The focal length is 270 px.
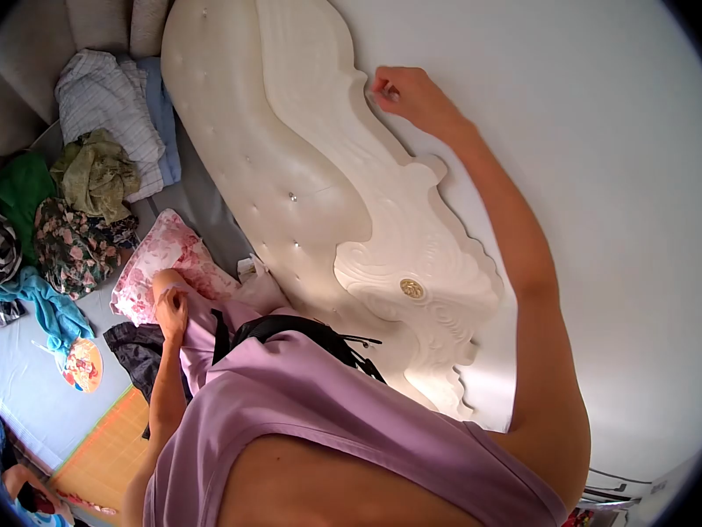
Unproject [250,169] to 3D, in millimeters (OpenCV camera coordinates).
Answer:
(-231, -216, 564)

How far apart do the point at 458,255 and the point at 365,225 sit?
18.9 centimetres

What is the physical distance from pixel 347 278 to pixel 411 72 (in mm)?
527

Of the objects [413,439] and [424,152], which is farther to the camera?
[424,152]

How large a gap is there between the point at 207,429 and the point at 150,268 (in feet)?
2.062

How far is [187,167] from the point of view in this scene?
68.2 cm

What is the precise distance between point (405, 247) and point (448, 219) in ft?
0.353

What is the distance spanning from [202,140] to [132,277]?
0.444 metres

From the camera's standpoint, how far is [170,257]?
633 millimetres

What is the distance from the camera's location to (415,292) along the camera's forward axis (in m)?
0.567

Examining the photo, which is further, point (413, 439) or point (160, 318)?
point (160, 318)

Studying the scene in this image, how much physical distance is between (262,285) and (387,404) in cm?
69.1

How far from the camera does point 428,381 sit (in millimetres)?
815

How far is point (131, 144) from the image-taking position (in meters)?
0.476

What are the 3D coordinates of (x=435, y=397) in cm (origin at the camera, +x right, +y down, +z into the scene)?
(31.6, 49.0, 87.2)

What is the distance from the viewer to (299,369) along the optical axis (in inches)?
11.08

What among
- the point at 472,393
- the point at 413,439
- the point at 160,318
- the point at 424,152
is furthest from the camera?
the point at 472,393

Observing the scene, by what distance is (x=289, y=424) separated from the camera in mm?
209

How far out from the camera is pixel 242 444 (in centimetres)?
19.0

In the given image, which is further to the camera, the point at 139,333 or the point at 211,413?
the point at 139,333

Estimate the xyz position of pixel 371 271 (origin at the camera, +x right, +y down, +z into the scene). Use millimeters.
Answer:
(47, 19, 613)

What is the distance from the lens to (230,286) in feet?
2.539

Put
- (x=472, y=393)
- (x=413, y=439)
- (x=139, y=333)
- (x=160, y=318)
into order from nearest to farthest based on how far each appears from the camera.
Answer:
(x=413, y=439) → (x=160, y=318) → (x=139, y=333) → (x=472, y=393)
